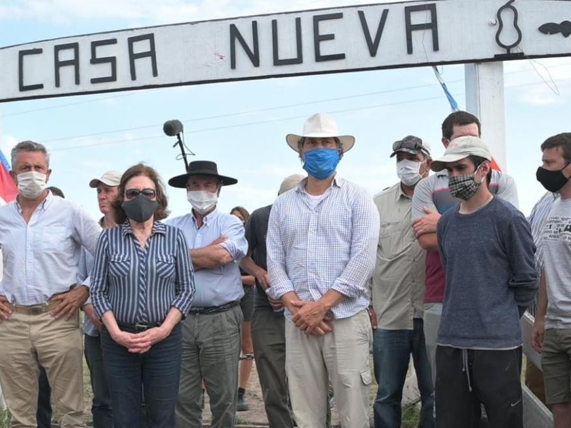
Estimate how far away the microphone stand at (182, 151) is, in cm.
600.4
